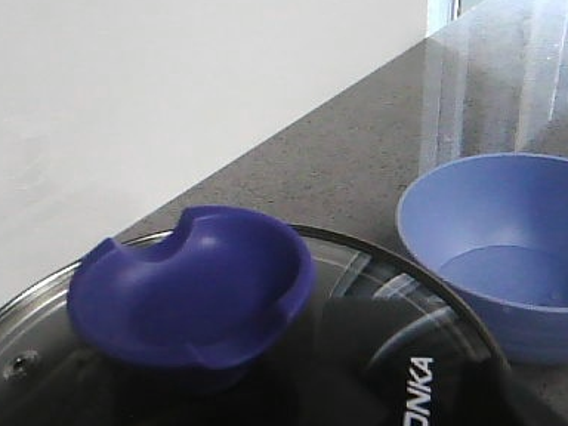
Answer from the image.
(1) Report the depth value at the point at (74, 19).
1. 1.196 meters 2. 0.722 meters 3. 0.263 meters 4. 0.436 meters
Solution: 4.
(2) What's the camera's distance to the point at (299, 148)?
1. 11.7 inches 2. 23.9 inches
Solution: 2.
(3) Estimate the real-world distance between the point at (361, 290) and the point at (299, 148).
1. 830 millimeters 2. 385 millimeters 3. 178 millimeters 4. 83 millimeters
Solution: 2.
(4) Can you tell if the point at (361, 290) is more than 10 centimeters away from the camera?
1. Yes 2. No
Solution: 1.
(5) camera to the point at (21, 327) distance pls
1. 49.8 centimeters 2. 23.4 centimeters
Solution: 2.
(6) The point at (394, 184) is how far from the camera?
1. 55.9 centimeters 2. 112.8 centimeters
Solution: 1.
